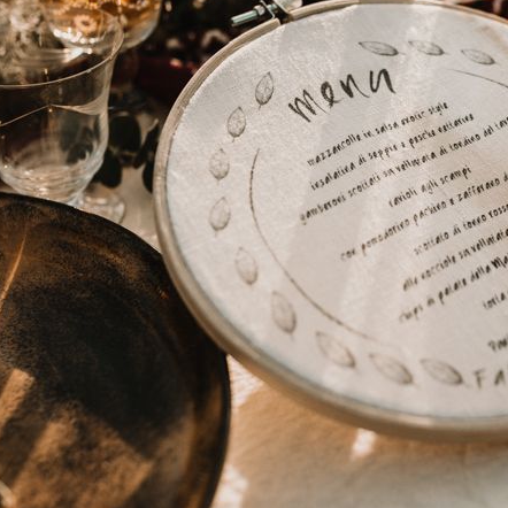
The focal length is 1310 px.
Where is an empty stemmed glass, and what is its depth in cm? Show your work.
Location: (40, 97)
Endpoints: (6, 9), (86, 209)
Apparent size = √((86 − 6)² + (209 − 9)²) = 215 px
Physical size ≈ 9.4 cm
Distance from the camera = focal length × physical size ÷ apparent size = 1310 × 9.4 ÷ 215 = 57.3 cm
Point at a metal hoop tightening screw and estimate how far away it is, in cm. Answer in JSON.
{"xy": [269, 9], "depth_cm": 53.8}
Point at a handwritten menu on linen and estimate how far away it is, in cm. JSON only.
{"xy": [424, 210], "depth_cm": 50.3}
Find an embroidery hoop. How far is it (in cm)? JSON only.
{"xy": [384, 410], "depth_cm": 45.1}
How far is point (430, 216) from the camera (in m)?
0.50
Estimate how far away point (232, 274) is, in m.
0.47
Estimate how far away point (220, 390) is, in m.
0.47
